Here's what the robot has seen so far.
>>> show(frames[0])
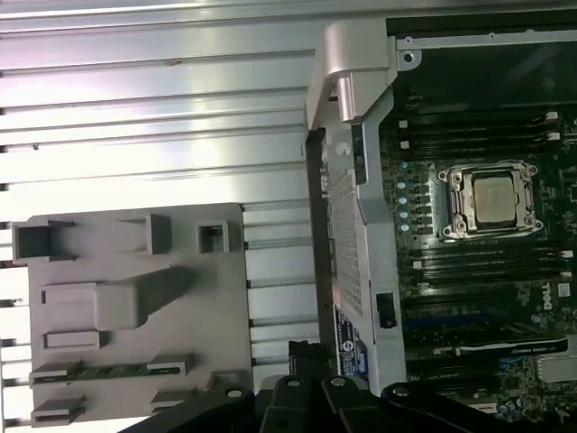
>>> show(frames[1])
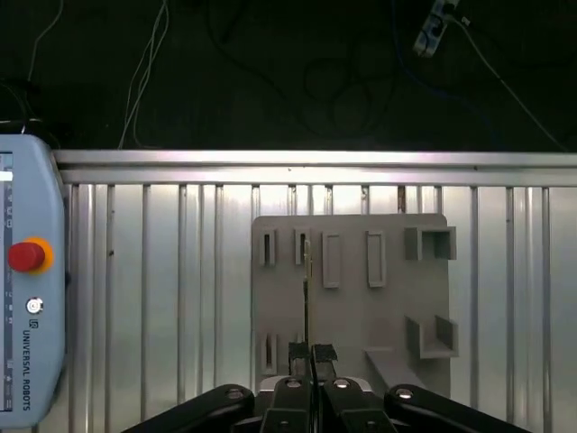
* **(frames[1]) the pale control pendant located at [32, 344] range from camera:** 0.353 metres
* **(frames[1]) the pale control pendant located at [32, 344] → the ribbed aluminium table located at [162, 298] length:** 0.131 metres
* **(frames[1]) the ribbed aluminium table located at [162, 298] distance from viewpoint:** 0.388 metres
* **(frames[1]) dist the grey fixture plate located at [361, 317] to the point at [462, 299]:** 0.114 metres
